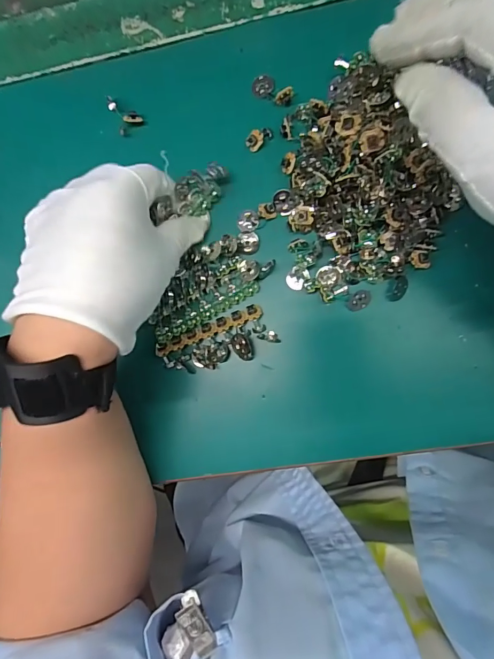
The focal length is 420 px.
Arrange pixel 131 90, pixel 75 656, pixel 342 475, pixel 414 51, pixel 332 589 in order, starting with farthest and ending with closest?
pixel 342 475, pixel 131 90, pixel 75 656, pixel 332 589, pixel 414 51

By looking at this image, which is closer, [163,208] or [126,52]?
[163,208]

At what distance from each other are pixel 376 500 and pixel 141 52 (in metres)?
0.368

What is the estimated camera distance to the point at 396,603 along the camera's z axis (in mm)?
193

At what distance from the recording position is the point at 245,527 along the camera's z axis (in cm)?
29.9

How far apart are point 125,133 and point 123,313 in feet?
0.545

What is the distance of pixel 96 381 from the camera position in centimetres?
20.1

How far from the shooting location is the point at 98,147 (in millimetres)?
308

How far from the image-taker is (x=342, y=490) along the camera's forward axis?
0.346 metres

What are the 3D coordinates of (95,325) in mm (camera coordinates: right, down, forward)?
(-71, -2, 194)

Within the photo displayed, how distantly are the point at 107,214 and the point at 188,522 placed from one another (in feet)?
1.123

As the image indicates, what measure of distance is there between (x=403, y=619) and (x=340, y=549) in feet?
0.175

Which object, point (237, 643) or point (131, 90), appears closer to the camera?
point (237, 643)

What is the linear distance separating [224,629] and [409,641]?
0.087 meters

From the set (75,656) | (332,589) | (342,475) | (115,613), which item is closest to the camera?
(332,589)

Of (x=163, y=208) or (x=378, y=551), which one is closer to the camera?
(x=378, y=551)

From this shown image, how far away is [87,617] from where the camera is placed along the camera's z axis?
0.243m

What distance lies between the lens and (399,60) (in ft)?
0.613

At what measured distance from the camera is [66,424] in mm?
204

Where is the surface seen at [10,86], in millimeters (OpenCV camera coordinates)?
(-178, -183, 313)

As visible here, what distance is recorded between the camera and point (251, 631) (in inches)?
7.82

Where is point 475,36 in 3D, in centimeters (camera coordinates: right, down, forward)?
(8.8, -11.3, 16.1)

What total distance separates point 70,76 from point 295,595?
1.213 ft
